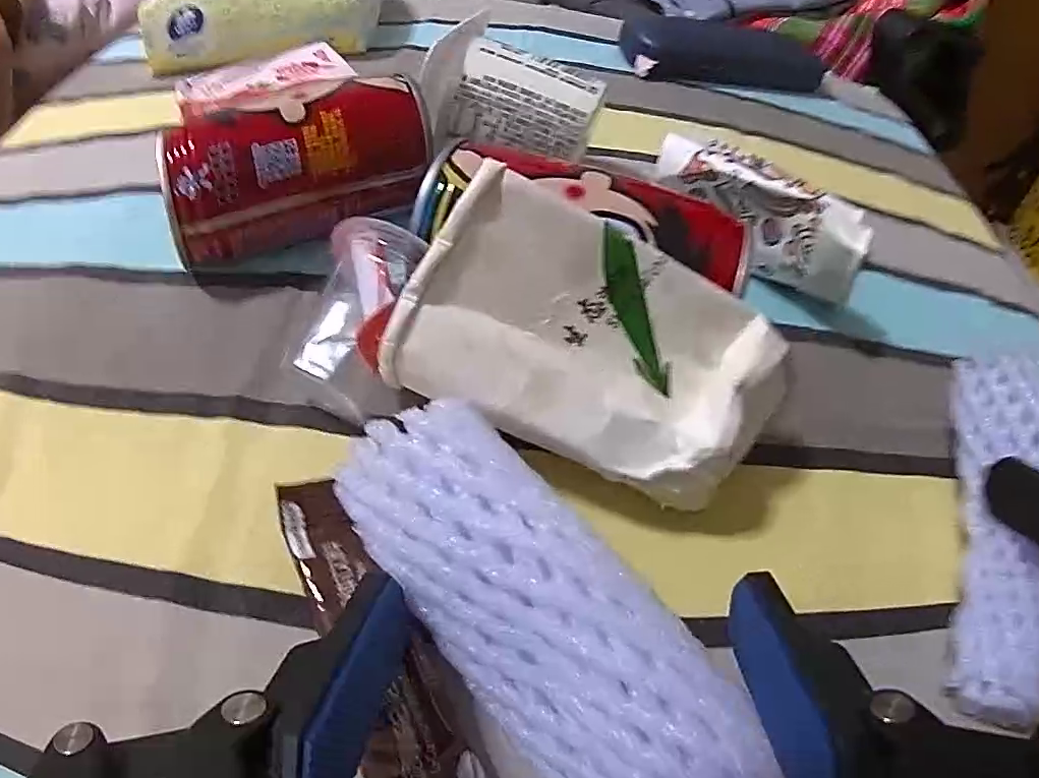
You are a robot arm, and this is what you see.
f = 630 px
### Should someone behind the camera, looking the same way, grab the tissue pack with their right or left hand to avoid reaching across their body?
Left

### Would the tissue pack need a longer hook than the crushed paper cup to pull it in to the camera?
Yes

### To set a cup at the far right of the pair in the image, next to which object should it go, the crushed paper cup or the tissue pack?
The crushed paper cup

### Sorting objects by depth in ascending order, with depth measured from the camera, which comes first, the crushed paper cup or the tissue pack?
The crushed paper cup

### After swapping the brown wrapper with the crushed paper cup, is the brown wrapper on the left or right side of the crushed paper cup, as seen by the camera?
Right

